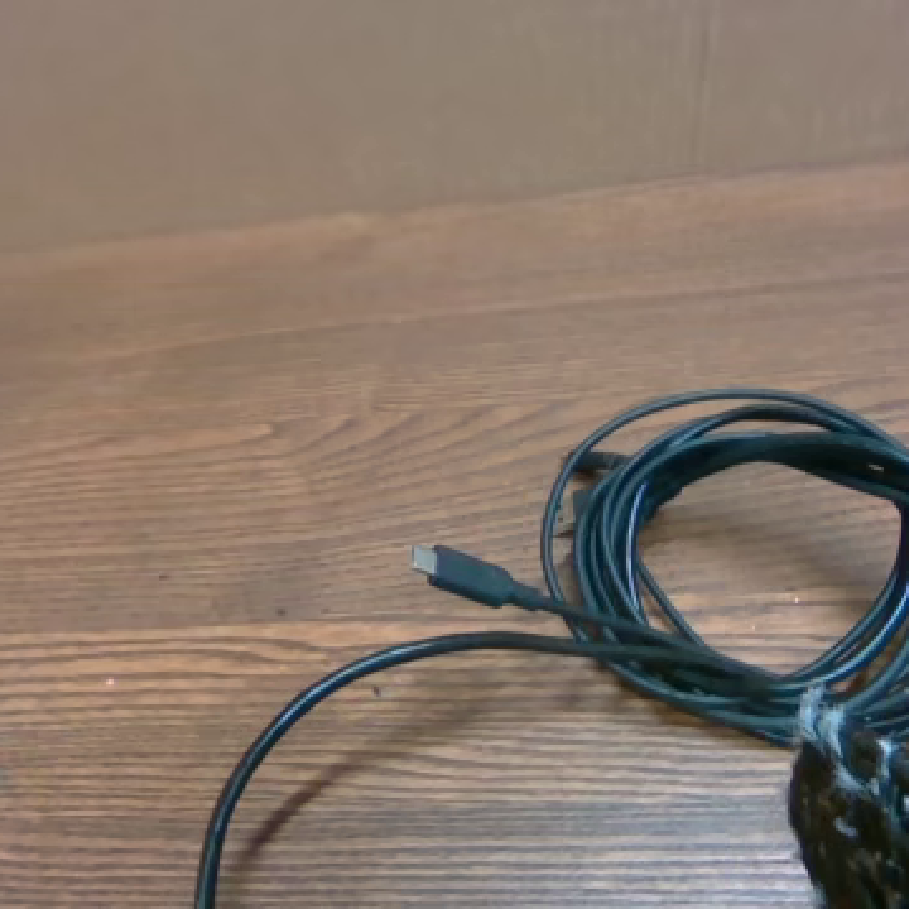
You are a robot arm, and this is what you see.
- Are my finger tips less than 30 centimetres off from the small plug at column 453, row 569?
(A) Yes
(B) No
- A
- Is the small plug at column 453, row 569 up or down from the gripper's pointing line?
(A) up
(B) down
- B
